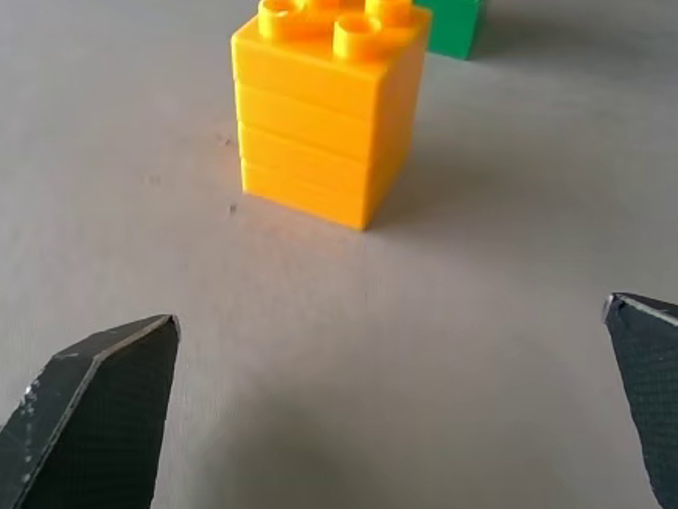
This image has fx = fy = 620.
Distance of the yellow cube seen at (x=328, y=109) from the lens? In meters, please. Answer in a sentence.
The camera is separated from the yellow cube seen at (x=328, y=109) by 0.128 m.
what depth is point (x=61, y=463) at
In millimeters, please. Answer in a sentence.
The distance from the camera to point (x=61, y=463) is 62 mm.
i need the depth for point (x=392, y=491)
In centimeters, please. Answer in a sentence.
Point (x=392, y=491) has a depth from the camera of 9.7 cm.
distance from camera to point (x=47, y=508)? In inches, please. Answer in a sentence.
The estimated depth of point (x=47, y=508) from the camera is 2.3 in.
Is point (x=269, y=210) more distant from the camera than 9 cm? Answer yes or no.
Yes
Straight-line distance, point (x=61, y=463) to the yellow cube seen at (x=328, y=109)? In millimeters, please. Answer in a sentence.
A straight line from point (x=61, y=463) to the yellow cube seen at (x=328, y=109) would be 88 mm long.
